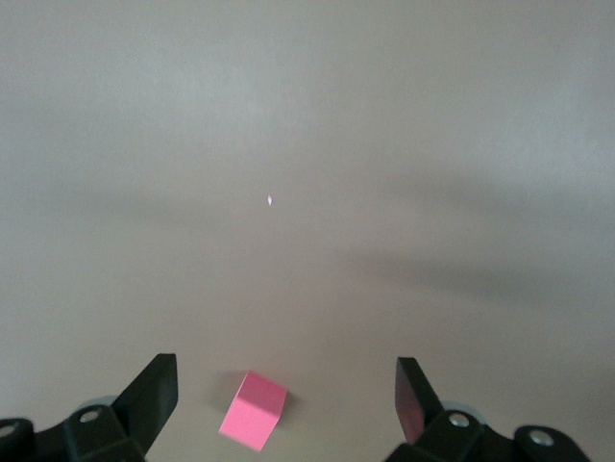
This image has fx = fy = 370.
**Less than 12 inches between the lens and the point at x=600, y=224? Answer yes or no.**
no

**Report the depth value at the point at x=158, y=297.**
19.8 inches

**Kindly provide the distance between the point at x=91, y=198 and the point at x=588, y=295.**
24.8 inches

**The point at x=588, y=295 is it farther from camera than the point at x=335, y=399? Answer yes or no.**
no

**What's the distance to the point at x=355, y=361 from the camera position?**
19.6 inches

